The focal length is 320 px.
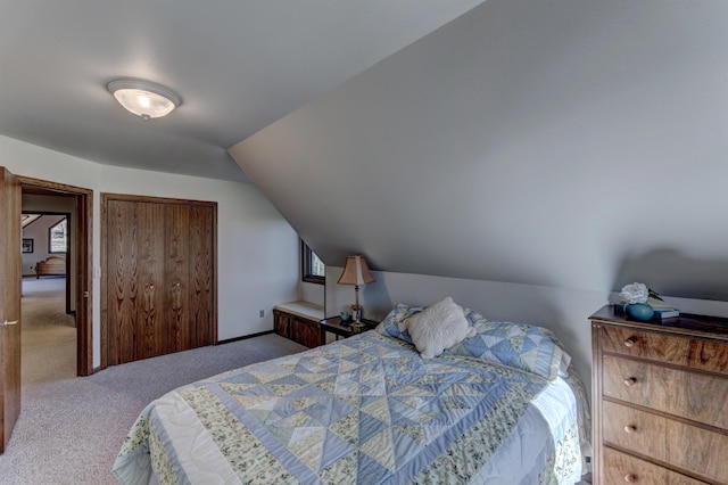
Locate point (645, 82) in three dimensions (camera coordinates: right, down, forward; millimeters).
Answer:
(1059, -601, 1215)

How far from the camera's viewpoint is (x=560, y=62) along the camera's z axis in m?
1.28

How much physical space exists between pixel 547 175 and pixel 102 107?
2.77 meters

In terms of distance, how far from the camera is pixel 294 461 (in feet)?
3.75

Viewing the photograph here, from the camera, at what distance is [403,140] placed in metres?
1.99

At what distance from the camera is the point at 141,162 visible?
11.5ft

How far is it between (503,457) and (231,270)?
13.5 feet

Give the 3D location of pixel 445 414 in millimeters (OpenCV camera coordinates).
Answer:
(369, 782, 1466)

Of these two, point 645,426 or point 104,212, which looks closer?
point 645,426

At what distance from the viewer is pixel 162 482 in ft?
4.18

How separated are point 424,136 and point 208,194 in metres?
3.49

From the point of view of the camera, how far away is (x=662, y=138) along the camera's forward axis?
1.33 meters

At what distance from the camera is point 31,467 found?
81.4 inches

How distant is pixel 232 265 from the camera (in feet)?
15.0

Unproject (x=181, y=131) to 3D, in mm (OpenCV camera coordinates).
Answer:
(-1443, -877, 2553)

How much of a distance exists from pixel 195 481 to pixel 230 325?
146 inches

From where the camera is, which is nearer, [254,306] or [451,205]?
[451,205]

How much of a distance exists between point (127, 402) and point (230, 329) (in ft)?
5.56

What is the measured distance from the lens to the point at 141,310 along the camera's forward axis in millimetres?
3887

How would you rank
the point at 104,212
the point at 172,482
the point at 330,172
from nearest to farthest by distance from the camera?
the point at 172,482 → the point at 330,172 → the point at 104,212

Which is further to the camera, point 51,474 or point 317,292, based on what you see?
point 317,292

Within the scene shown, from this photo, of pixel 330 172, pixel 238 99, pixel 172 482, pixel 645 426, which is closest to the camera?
pixel 172 482

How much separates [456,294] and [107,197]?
389 cm
